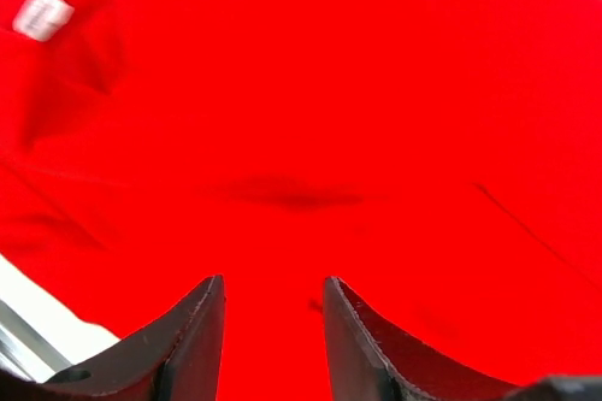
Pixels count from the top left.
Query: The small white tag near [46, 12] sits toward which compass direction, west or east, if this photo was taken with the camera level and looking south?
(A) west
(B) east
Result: (B)
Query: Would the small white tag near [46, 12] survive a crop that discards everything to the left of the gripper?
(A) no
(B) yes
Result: (A)
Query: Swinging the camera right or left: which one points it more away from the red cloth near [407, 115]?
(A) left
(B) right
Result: (A)
